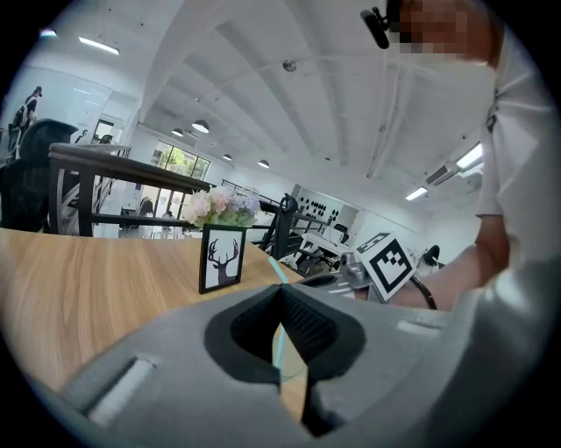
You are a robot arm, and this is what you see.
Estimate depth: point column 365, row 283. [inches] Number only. 5.4
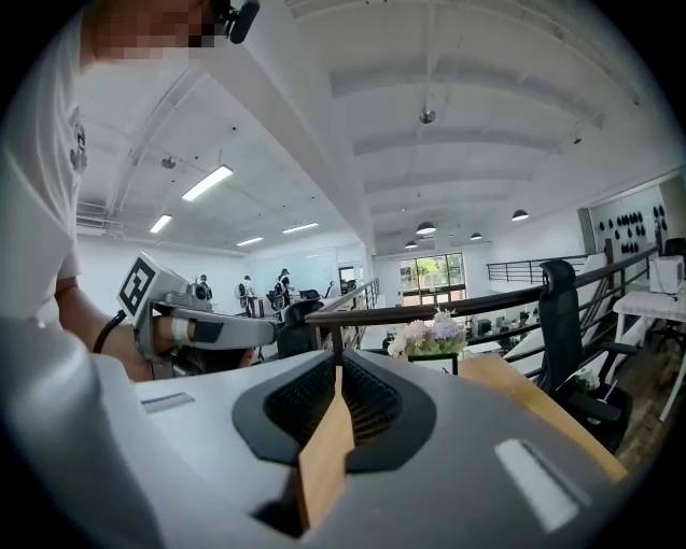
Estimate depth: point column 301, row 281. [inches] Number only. 222.9
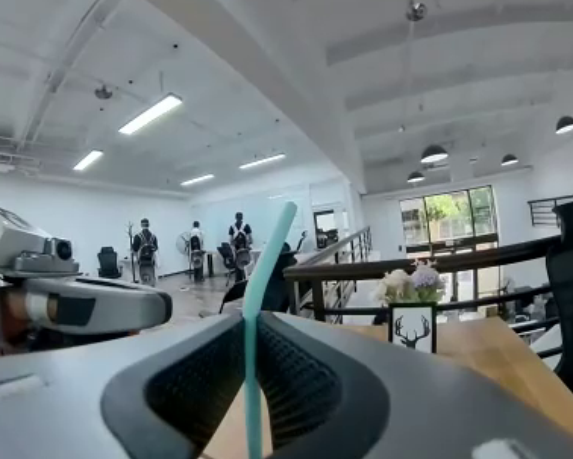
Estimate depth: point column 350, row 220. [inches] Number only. 221.0
